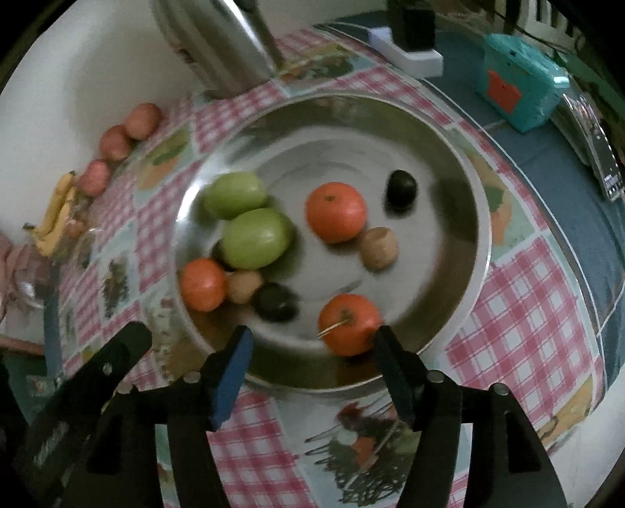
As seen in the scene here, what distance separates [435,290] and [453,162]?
0.09 m

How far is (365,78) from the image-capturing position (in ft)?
0.66

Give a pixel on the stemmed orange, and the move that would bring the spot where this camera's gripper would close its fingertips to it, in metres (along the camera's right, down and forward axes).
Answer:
(349, 329), offset (0.018, -0.005, -0.007)

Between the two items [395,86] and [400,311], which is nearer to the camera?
[400,311]

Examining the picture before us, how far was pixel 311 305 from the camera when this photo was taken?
16.1 centimetres

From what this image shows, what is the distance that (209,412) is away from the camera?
0.06 m

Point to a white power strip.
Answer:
(405, 56)

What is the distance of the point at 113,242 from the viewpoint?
262 mm

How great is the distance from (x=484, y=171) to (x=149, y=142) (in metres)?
0.47

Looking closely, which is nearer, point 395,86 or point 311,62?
point 395,86

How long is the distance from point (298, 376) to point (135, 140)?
50.3 centimetres

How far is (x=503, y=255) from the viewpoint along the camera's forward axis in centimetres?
12.9

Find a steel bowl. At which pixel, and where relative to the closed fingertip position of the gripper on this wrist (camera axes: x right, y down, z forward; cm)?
[475, 219], offset (9.4, -6.5, -1.6)

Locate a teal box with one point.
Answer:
[520,84]

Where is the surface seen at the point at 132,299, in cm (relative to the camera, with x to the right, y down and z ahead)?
(-20.8, 3.5, 22.0)

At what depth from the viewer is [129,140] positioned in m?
0.31

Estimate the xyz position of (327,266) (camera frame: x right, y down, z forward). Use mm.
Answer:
(11, -2, 165)

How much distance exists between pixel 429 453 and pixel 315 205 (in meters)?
0.14

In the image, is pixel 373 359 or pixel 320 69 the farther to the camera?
pixel 320 69

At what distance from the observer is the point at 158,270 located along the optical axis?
214 mm

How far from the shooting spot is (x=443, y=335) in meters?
0.10
